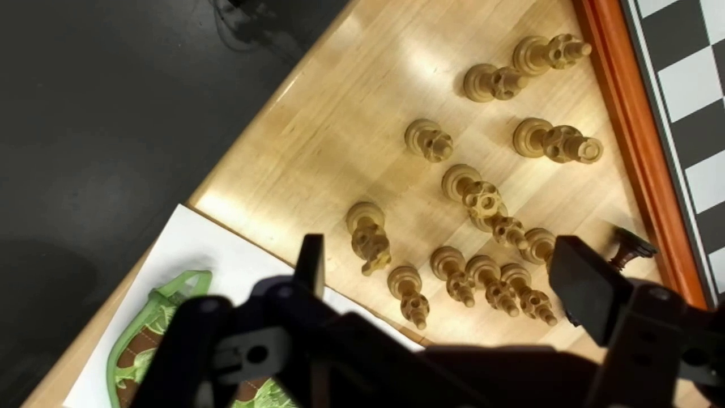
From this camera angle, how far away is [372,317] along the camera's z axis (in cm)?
35.2

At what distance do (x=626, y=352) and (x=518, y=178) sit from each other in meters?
0.258

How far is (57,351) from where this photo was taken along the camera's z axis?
145.2 cm

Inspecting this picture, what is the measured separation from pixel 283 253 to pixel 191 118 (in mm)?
1101

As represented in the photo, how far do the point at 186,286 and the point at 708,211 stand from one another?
41.5cm

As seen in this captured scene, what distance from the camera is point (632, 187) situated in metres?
0.334

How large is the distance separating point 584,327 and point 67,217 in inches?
62.17

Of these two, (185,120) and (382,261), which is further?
(185,120)

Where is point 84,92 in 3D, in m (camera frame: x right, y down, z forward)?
(-0.829, -0.333, 1.236)

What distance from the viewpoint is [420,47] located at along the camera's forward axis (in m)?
0.297

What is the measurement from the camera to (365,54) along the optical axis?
297 mm

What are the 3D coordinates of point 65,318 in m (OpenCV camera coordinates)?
(-1.022, 0.394, 1.427)

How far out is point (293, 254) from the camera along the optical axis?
338mm

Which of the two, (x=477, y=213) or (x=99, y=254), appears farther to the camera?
(x=99, y=254)

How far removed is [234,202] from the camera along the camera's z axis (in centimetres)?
32.3

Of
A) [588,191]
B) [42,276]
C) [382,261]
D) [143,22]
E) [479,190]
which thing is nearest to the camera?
[382,261]

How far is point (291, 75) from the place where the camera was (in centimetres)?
30.1

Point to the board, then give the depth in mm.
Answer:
[690, 130], 305 mm
